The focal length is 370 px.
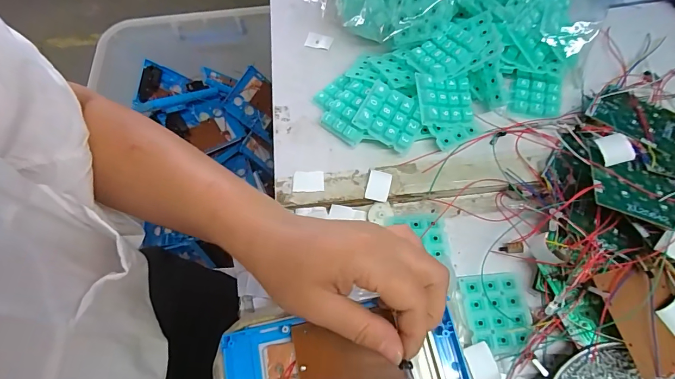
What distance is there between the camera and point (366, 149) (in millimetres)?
359

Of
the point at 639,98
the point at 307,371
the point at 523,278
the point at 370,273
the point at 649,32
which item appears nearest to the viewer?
the point at 370,273

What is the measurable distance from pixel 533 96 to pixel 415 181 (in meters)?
0.152

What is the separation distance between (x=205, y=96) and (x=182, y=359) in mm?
663

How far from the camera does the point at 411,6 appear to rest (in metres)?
0.355

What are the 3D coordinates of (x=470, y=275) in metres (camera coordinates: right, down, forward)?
(0.113, 0.073, 0.313)

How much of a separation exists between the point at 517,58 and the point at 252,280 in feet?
1.087

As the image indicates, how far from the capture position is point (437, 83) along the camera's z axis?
0.339 meters

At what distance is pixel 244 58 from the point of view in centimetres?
96.9

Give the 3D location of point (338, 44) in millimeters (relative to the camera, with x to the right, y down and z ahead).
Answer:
(1, -163, 417)

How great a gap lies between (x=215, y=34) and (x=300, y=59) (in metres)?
0.620

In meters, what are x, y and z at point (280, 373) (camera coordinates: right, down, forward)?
(-0.041, 0.132, 0.266)

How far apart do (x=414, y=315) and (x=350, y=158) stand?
0.182 m

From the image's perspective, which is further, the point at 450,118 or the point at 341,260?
the point at 450,118

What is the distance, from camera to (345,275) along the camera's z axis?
0.210 metres

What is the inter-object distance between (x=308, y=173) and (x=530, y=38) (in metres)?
0.245

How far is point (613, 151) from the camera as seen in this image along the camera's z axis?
30.0 cm

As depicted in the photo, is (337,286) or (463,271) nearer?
(337,286)

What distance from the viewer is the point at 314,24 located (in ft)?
1.417

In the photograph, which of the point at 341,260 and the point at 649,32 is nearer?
the point at 341,260

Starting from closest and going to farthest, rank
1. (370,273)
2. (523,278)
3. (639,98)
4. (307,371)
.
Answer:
(370,273), (307,371), (523,278), (639,98)

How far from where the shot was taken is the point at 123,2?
1629mm

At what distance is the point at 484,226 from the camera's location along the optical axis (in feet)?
1.101
